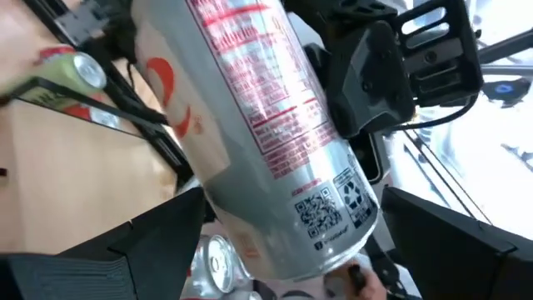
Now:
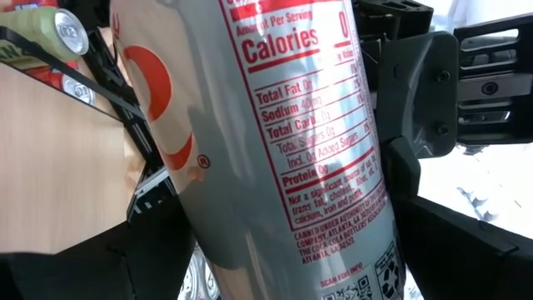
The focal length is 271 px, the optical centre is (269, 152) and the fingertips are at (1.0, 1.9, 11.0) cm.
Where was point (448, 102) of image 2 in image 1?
[397, 74]
